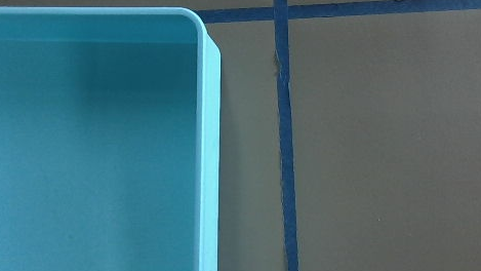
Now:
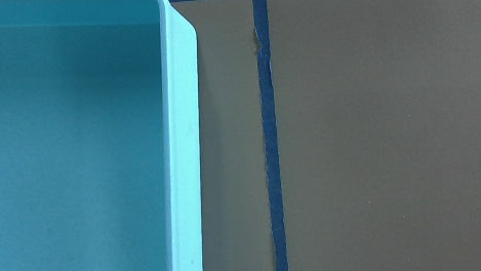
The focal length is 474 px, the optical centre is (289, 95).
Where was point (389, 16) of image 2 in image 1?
[402, 44]
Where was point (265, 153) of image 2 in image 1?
[281, 169]
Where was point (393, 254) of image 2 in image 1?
[400, 270]
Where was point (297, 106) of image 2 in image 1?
[313, 125]
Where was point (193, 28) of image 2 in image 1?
[218, 48]
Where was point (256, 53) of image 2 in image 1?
[276, 74]
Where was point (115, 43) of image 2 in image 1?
[143, 60]
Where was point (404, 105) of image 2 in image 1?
[414, 128]
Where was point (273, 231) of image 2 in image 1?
[286, 244]
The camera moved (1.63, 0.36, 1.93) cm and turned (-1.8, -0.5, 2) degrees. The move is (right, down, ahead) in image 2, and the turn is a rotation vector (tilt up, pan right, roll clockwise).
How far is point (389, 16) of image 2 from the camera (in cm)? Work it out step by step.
Same point in image 1: (402, 44)
Lens distortion: small
Corrected for the turn = (402, 44) rotated by (1.8, 0.5, -2) degrees = (405, 25)
Disparity in x = 405 - 389 = 16 px
Pixels from centre = 405 - 289 = 116 px
Depth = (focal length * move right - pixels from centre * move ahead) / disparity = (474 * 1.63 - 116 * 1.93) / 16 = (772.62 - 223.88) / 16 = 548.74 / 16 = 34.3 cm
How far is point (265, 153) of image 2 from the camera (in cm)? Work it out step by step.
Same point in image 1: (281, 169)
Lens distortion: small
Corrected for the turn = (281, 169) rotated by (1.8, 0.5, -2) degrees = (287, 154)
Disparity in x = 287 - 265 = 22 px
Pixels from centre = 287 - 289 = -2 px
Depth = (focal length * move right - pixels from centre * move ahead) / disparity = (474 * 1.63 - (-2) * 1.93) / 22 = (772.62 - (-3.86)) / 22 = 776.48 / 22 = 35.3 cm
